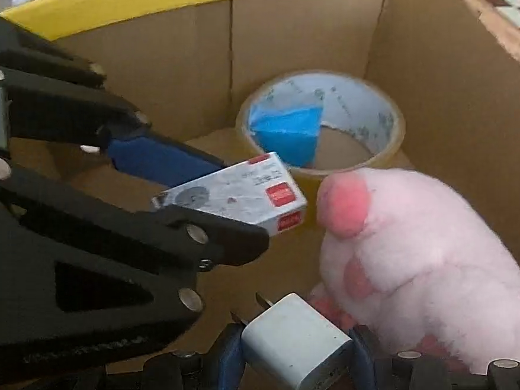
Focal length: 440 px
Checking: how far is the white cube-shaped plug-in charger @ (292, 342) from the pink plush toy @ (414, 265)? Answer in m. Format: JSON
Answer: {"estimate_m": 0.048}
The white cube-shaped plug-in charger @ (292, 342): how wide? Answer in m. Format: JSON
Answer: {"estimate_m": 0.031}
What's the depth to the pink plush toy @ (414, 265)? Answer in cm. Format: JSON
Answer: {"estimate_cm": 14.3}
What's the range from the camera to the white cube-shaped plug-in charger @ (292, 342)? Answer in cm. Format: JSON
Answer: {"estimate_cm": 12.6}
